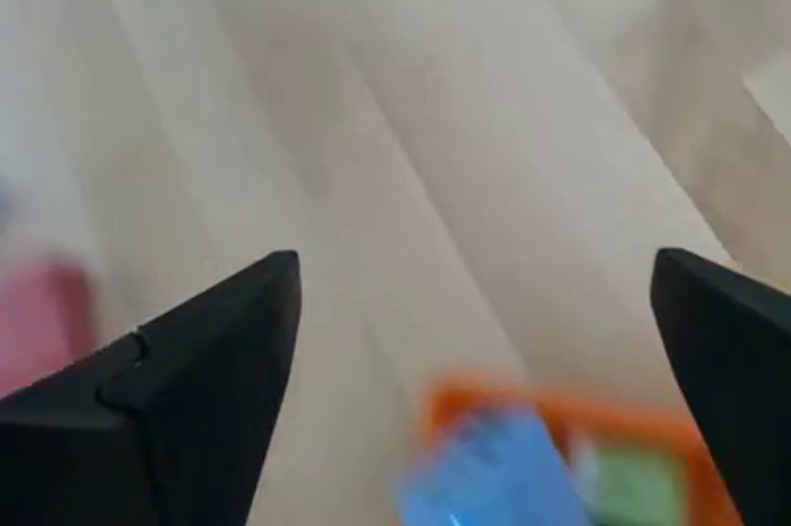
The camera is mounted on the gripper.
Question: How far forward until the jaws are level with the orange bin seen at (462, 396)? (in cm)
Answer: 6.6

